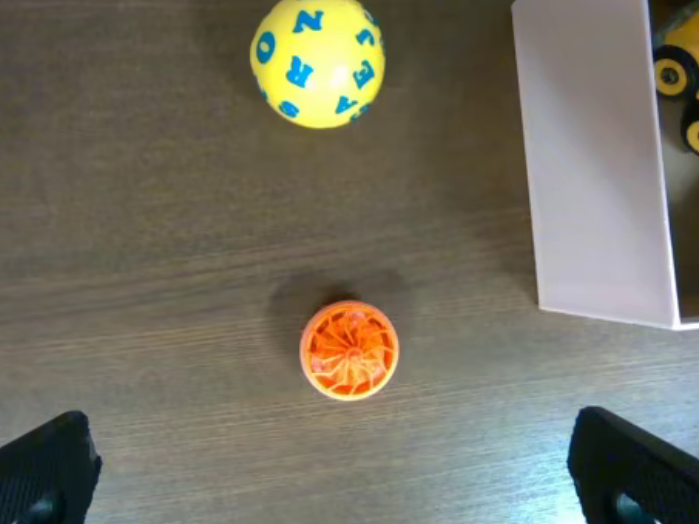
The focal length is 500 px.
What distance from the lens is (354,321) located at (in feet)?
0.857

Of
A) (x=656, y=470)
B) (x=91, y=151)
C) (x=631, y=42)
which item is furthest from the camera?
(x=91, y=151)

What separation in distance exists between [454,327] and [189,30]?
8.93 inches

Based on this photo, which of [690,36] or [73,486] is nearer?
[73,486]

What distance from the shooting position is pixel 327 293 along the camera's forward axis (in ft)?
0.934

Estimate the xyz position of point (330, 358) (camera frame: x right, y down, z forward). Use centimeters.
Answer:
(-1.0, 4.9, 25.8)

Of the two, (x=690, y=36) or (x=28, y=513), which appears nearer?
(x=28, y=513)

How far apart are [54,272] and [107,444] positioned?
98mm

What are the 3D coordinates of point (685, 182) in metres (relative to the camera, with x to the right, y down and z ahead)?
(0.210, -0.050, 0.314)

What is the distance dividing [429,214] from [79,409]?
22.2 centimetres

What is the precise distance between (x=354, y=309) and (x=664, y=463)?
196 mm

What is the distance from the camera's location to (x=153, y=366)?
27.1cm

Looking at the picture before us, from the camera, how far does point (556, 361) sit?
11.91 inches

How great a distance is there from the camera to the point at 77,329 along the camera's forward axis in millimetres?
266

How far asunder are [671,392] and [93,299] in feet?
1.139

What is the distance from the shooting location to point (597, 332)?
0.307 m

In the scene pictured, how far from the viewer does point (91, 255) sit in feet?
0.878

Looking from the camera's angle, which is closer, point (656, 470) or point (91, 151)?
point (656, 470)

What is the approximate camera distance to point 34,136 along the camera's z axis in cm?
26.5

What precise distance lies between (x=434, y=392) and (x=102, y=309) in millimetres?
191

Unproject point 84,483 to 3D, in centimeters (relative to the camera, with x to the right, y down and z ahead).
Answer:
(-4.9, 4.1, 9.0)

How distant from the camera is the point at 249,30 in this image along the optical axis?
0.922ft

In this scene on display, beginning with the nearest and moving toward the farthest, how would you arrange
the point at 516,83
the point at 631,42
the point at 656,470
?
the point at 656,470, the point at 631,42, the point at 516,83
